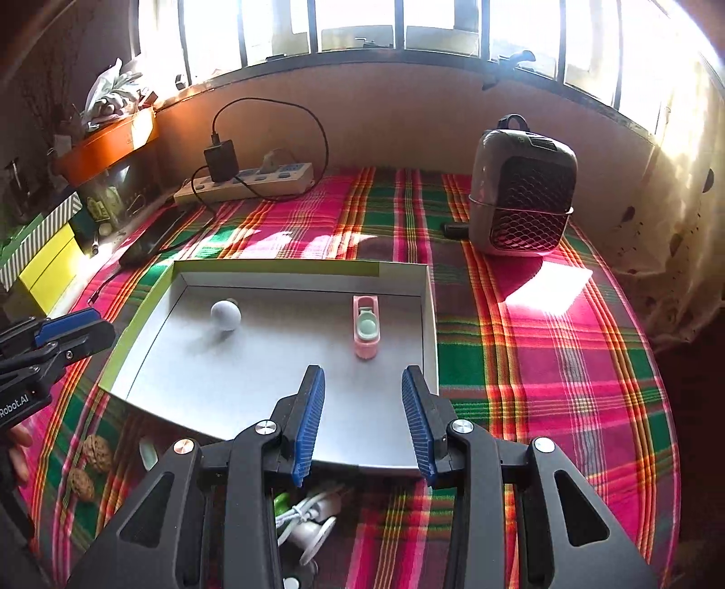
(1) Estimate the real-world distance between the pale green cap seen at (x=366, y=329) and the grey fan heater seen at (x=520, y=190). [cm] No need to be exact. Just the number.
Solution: 19
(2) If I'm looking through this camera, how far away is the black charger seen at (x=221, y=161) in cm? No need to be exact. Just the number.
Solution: 38
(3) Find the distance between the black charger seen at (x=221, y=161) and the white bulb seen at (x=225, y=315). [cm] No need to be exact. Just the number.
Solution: 32
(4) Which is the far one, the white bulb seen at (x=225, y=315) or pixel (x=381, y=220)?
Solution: pixel (x=381, y=220)
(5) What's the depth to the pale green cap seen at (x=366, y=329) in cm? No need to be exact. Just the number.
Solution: 19
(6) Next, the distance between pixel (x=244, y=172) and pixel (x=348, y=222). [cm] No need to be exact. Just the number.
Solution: 25
